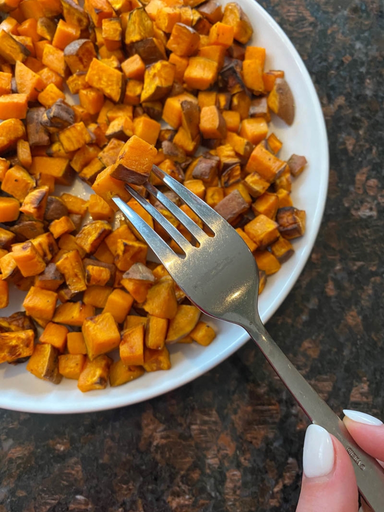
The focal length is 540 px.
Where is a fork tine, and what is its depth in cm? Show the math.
Position in the image: (147, 233)
Edge pixels: (114, 196), (171, 260)
Span in the image = sqrt((171 - 114)**2 + (260 - 196)**2) = 86 px
True span ~ 3.2 cm
Depth = focal length * true span / span in the image = 540 * 3.2 / 86 = 20.1 cm
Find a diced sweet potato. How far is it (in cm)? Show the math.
Position in the image: (45, 363)
Edge pixels: (38, 344), (53, 383)
Span in the image = sqrt((53 - 38)**2 + (383 - 344)**2) = 42 px
True span ~ 1.7 cm
Depth = focal length * true span / span in the image = 540 * 1.7 / 42 = 21.9 cm
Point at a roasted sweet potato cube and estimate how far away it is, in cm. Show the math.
Position in the image: (134, 161)
Edge pixels: (124, 180), (146, 142)
Span in the image = sqrt((146 - 124)**2 + (180 - 142)**2) = 44 px
True span ~ 1.7 cm
Depth = focal length * true span / span in the image = 540 * 1.7 / 44 = 20.9 cm
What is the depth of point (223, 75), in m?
0.249
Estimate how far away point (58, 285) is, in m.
0.229
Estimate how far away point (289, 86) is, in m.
0.247
